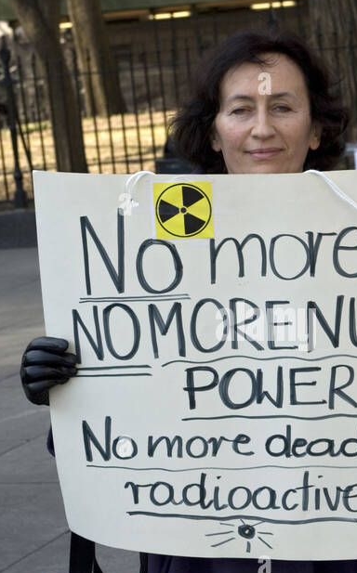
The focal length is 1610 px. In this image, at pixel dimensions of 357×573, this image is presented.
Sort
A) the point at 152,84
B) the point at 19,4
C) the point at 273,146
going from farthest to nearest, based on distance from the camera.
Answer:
the point at 152,84, the point at 19,4, the point at 273,146

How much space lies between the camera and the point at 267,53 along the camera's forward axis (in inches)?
116

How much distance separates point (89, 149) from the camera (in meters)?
22.7

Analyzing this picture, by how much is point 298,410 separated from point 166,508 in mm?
304

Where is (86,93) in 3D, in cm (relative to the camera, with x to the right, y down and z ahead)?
(-142, -301, 2543)

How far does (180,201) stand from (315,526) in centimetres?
63

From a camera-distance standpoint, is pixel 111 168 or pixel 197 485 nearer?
pixel 197 485

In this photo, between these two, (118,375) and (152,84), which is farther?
(152,84)

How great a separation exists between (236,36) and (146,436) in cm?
76

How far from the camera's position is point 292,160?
2.94 m

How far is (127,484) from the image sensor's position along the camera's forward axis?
120 inches

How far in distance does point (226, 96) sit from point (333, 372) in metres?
0.54

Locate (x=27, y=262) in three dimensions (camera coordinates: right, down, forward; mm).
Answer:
(-1499, -237, 16170)

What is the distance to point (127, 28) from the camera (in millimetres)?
35763

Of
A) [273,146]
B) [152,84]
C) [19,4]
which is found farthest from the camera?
[152,84]

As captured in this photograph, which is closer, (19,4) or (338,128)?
(338,128)

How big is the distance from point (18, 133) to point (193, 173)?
16.2 meters

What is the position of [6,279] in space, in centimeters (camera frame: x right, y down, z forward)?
(-158, -7, 1497)

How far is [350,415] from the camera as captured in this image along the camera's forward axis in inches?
116

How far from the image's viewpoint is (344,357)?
2.93m

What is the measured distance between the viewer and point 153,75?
3211 centimetres

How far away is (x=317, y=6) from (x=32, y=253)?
4293 millimetres

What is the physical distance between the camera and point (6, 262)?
644 inches
